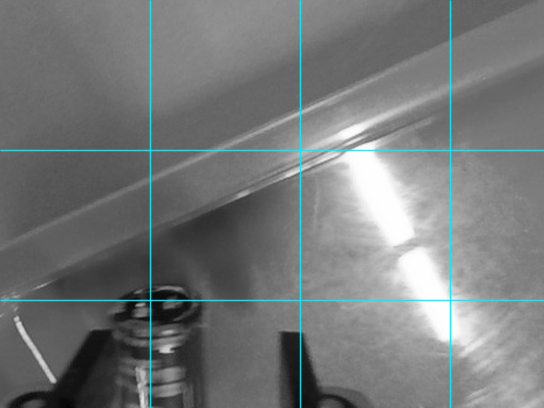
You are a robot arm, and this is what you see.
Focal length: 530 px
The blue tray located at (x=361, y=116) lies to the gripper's right.
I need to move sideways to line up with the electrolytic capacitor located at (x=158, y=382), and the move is 9 millimeters to the left.
